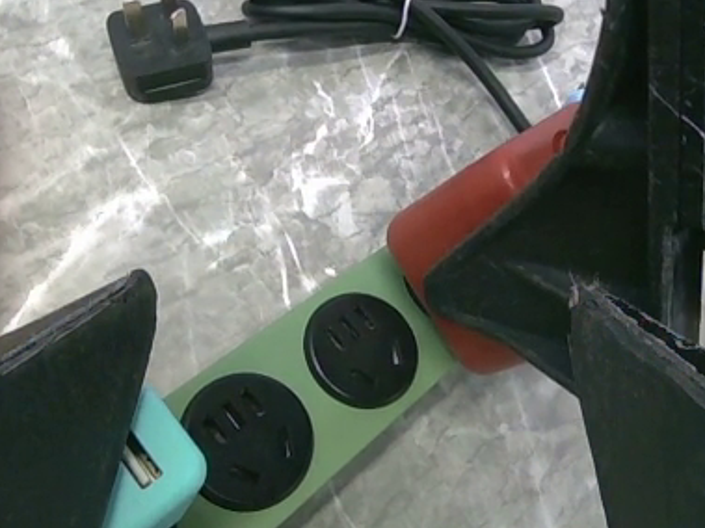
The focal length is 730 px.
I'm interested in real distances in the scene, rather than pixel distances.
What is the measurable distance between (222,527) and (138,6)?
17.7 centimetres

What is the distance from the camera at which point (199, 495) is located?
193 millimetres

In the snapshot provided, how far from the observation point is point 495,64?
361mm

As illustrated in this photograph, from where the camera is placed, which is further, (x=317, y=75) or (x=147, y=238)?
(x=317, y=75)

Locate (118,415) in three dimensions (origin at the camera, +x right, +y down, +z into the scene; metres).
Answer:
(-0.042, 0.027, 0.136)

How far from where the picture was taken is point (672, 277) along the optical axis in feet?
0.444

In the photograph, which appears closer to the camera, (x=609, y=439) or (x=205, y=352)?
(x=609, y=439)

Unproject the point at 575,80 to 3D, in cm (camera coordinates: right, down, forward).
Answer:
(11.9, -9.8, 37.8)

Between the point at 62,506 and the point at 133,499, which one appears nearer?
the point at 62,506

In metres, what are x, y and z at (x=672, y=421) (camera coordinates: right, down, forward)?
(0.042, 0.020, 0.094)

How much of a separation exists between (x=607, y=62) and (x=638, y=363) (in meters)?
0.055

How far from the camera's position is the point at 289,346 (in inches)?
8.72

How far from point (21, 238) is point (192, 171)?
0.209 feet

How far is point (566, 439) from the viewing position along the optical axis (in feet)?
0.880

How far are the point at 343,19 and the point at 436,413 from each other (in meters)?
0.171

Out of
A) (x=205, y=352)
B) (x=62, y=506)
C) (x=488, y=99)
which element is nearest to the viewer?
(x=62, y=506)

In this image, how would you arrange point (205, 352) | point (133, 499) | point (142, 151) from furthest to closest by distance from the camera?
point (142, 151), point (205, 352), point (133, 499)

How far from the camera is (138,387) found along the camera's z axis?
0.479 ft

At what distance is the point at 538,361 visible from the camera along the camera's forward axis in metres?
0.182

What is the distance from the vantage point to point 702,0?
108mm

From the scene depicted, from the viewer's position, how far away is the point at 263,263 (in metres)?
0.265

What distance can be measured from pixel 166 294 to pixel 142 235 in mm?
24

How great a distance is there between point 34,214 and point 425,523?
0.163m
